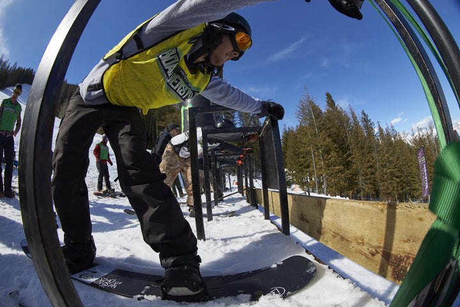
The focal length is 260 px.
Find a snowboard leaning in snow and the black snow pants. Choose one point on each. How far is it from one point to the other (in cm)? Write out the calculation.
Snowboard leaning in snow: at (215, 285), depth ~ 132.0 cm
Black snow pants: at (130, 176), depth ~ 130.8 cm
Difference across the image ~ 69.9 cm
Depth difference = 132.0 - 130.8 = 1.2 cm
Straight-line distance = sqrt(difference across the image**2 + depth difference**2) = sqrt(69.9**2 + 1.2**2) = 69.9 cm
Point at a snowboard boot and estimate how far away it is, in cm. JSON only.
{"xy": [183, 279], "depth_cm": 115.8}
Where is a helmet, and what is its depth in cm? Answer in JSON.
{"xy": [236, 32], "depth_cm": 158.9}
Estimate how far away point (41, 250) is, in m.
0.679
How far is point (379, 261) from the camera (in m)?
1.276
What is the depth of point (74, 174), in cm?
144.2
